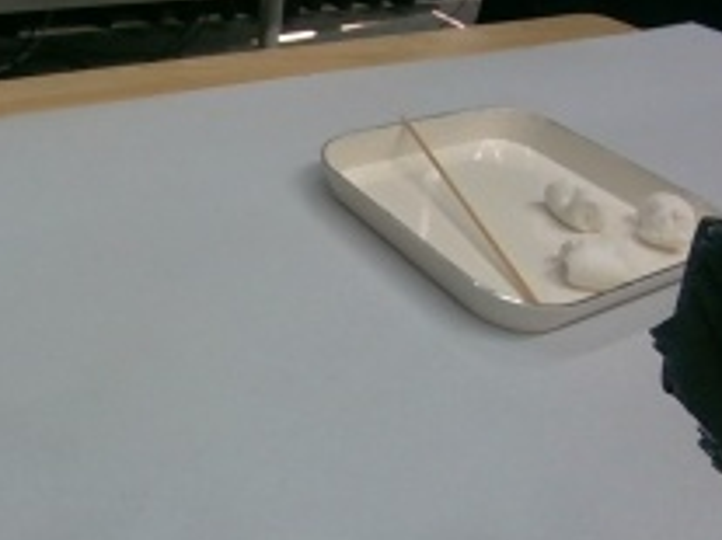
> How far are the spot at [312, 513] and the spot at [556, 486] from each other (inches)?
Roughly 3.1 in
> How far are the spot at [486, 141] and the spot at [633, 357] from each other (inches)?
Roughly 6.8 in
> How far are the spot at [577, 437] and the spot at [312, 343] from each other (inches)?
Roughly 3.7 in
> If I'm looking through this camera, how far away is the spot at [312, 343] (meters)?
Roughly 0.289 m
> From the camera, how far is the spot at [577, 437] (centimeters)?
Roughly 27.6 cm
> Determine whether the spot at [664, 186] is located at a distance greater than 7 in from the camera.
Yes
